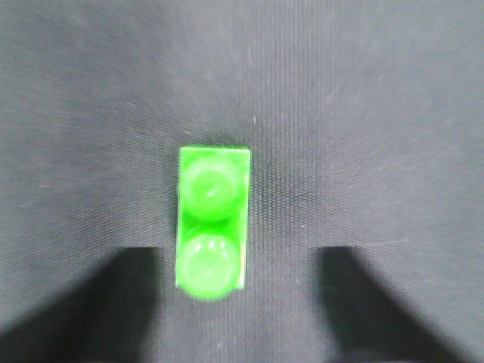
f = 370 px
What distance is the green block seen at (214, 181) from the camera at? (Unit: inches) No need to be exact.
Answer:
6 inches, roughly.
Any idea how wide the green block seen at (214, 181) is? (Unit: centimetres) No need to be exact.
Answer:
It measures about 3 centimetres.
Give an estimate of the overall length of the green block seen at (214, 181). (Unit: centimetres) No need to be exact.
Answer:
It measures roughly 7 centimetres.
